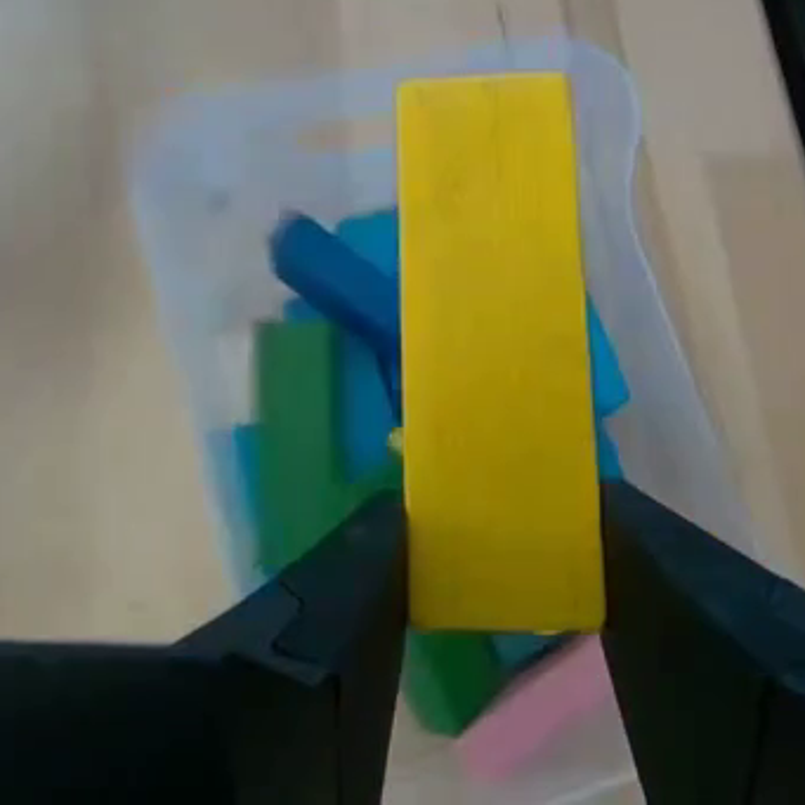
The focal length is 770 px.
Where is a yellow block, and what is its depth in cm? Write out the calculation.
Location: (499, 442)
Opposite edges: (481, 78), (508, 630)
Size in pixels = sqrt((508 - 481)^2 + (630 - 78)^2) = 553 px
Physical size: about 7.5 cm
Distance from the camera = focal length * physical size / size in pixels = 770 * 7.5 / 553 = 10.4 cm
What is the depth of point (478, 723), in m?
0.218
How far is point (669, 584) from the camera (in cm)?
7.5
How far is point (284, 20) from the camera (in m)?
0.307
